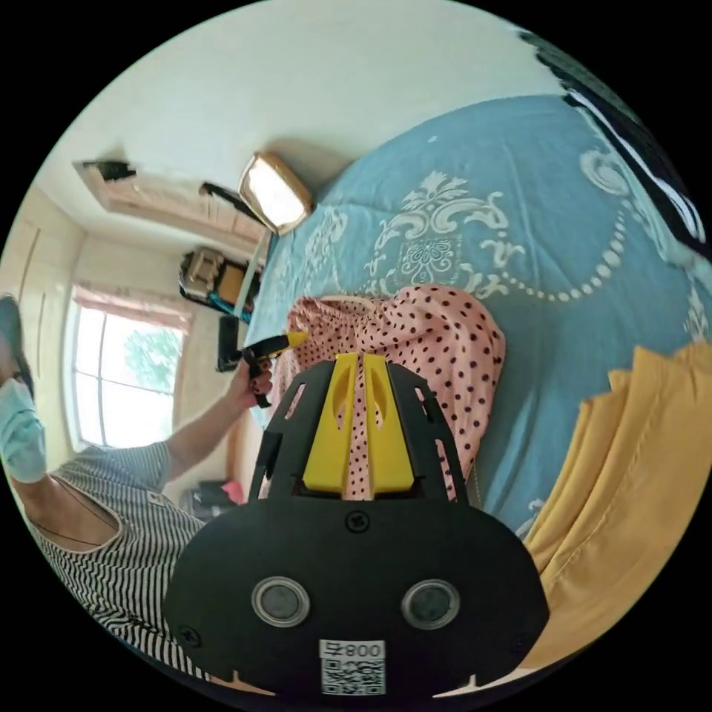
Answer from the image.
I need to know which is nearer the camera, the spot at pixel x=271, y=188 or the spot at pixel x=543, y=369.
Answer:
Closer: the spot at pixel x=543, y=369
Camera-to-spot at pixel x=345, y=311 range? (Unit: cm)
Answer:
The spot at pixel x=345, y=311 sits about 41.1 centimetres away.
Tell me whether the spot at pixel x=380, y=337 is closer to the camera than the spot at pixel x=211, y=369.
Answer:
yes
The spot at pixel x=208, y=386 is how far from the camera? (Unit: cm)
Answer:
Approximately 286.8 centimetres.
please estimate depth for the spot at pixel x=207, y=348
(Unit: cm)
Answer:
275.3 centimetres.
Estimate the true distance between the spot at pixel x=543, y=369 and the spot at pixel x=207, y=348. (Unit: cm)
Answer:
Just about 365.6 centimetres.
